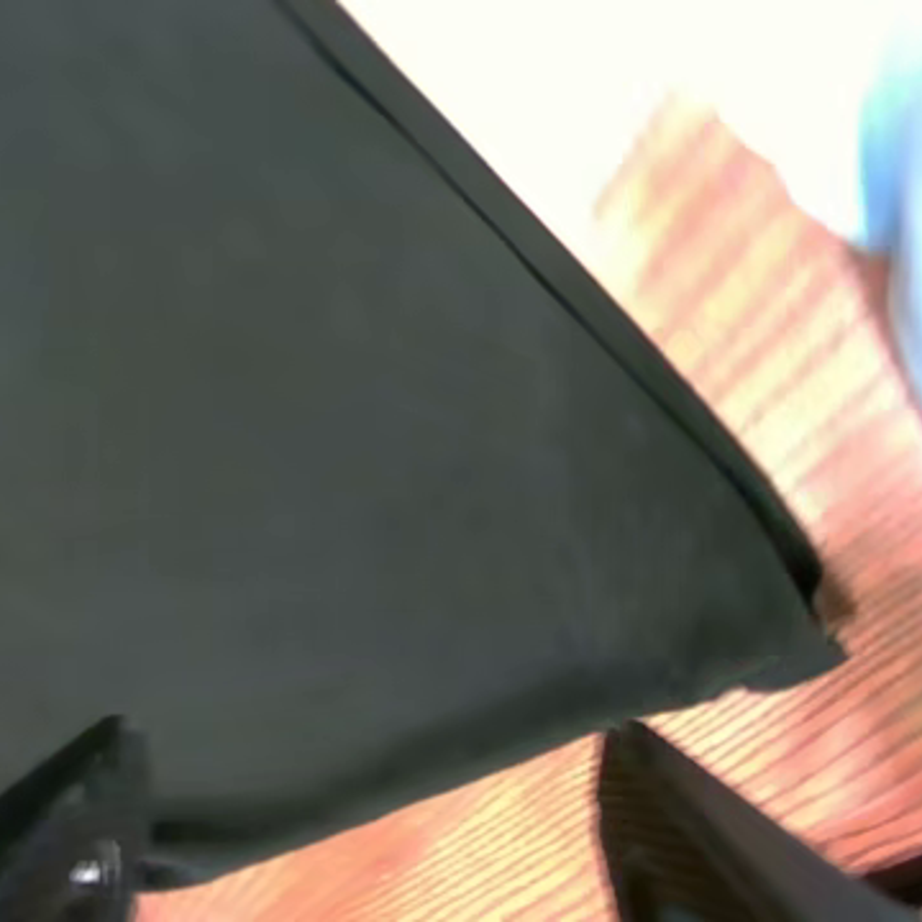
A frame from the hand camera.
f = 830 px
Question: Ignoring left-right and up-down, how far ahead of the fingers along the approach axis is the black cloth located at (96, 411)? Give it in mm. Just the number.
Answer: 183

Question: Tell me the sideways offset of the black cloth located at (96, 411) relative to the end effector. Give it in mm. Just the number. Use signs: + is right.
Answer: -91

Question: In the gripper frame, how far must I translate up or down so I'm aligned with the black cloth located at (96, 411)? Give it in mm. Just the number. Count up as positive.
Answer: -28

